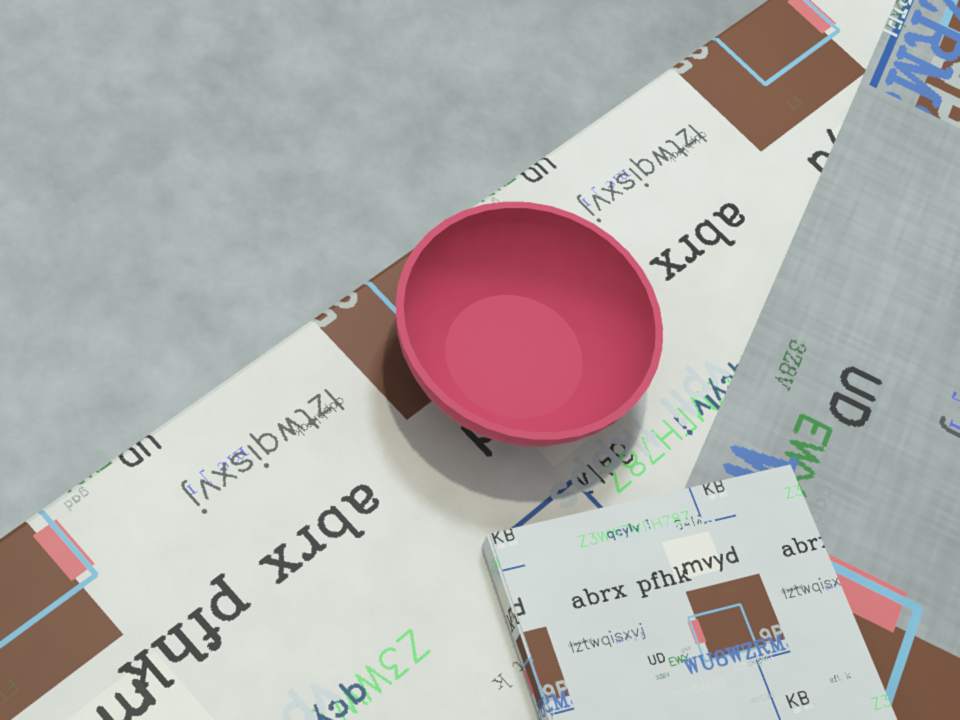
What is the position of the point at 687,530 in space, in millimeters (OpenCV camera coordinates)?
(78, 64, 695)

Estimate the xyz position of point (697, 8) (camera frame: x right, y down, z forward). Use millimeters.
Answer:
(237, -384, 2009)

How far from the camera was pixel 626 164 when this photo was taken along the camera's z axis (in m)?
0.786

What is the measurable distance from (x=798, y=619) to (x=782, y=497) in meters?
0.050

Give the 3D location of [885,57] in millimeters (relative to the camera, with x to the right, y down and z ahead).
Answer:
(185, -138, 841)

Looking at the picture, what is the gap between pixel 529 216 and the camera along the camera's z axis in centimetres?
72.6

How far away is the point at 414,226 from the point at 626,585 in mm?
1153

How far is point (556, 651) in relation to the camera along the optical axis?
662 millimetres

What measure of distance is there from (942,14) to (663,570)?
1.089 ft

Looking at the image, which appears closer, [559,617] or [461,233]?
[559,617]

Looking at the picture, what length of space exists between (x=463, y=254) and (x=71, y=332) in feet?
3.354

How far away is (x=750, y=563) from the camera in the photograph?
0.693 metres

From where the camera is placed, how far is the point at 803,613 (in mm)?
688

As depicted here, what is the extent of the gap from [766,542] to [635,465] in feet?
0.193

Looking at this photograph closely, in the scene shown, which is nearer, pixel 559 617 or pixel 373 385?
pixel 559 617

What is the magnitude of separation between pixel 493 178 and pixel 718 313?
110.8cm

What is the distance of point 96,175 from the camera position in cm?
176.5

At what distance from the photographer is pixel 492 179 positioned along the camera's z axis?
185.0 centimetres

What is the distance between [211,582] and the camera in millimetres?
662

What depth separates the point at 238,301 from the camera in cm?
172.9
